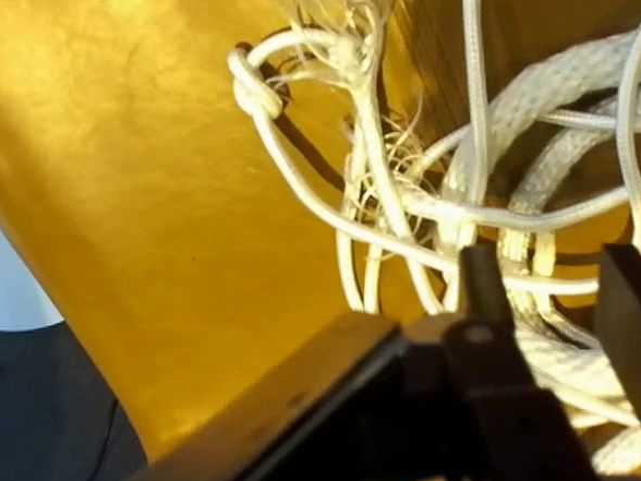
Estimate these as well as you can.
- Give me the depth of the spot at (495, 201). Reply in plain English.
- It's roughly 319 millimetres from the lens.
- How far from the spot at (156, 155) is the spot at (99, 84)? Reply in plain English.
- It comes to 37 millimetres.
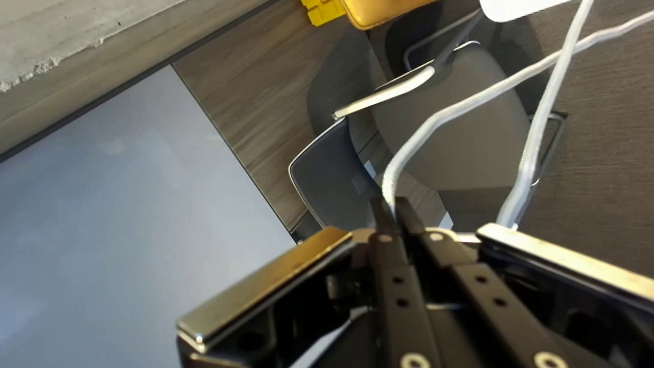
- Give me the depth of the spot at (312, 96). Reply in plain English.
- It's roughly 1476 millimetres from the lens.
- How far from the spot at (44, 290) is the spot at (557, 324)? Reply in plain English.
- It comes to 1148 millimetres.
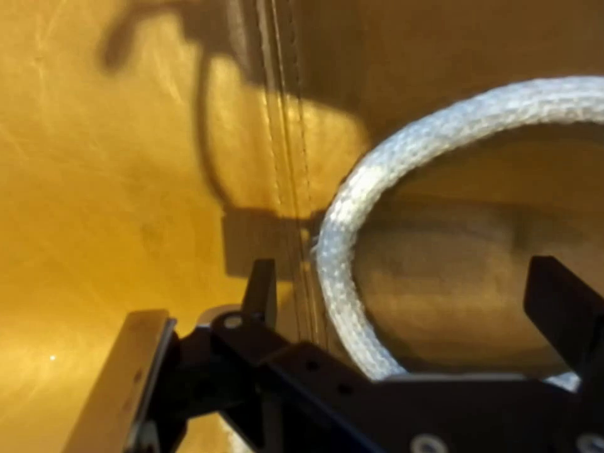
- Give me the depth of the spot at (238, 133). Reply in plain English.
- It's roughly 170 millimetres from the lens.
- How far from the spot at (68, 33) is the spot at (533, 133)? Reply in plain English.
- It comes to 165 millimetres.
